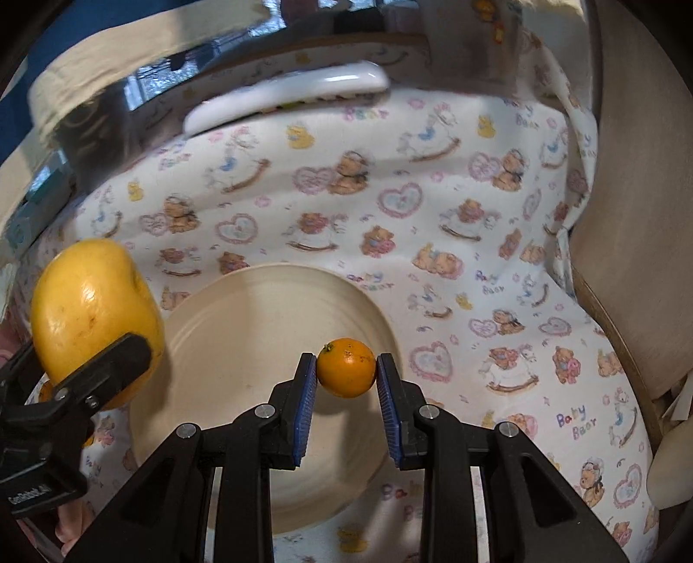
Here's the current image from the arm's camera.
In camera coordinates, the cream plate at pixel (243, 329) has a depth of 19.1 cm.
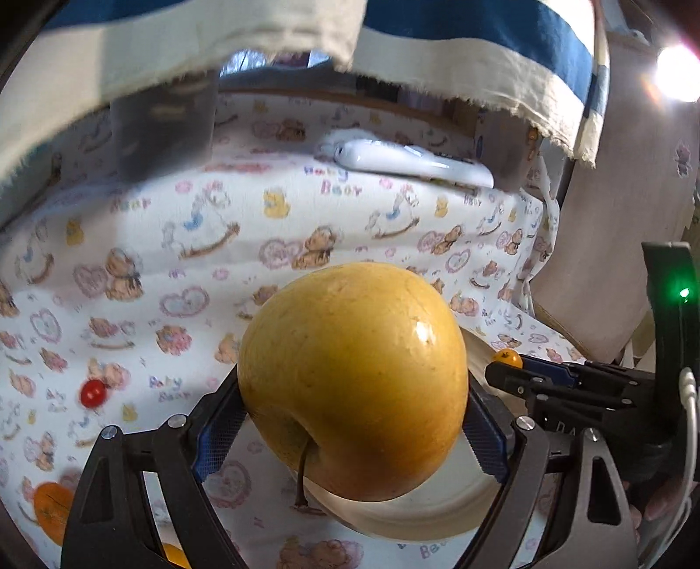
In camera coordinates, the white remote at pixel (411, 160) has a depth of 17.6 cm.
